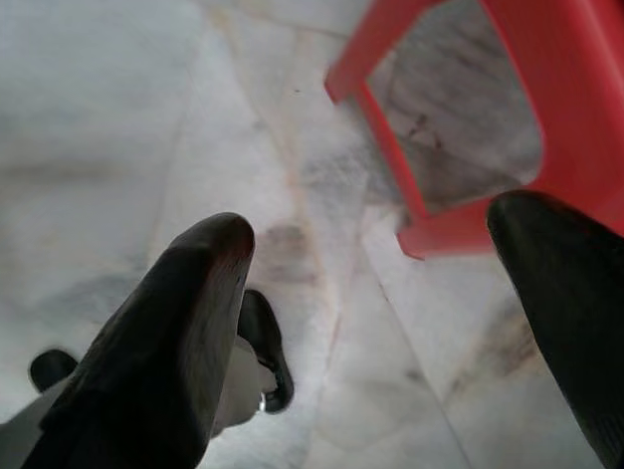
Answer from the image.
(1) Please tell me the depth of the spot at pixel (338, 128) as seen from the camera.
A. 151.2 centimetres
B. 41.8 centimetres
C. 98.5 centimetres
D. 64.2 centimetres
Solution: D. 64.2 centimetres
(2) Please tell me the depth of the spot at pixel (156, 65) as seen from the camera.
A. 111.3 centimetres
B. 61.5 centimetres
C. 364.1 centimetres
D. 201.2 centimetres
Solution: B. 61.5 centimetres
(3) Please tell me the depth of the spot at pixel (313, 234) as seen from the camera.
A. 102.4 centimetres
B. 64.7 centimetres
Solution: B. 64.7 centimetres
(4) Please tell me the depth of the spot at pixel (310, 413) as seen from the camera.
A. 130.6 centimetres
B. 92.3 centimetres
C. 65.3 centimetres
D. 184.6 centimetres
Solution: C. 65.3 centimetres
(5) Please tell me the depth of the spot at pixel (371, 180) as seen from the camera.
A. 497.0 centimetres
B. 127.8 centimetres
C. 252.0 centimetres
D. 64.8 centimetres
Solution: D. 64.8 centimetres
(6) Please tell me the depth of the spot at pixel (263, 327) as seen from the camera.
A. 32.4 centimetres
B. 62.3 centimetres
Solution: B. 62.3 centimetres
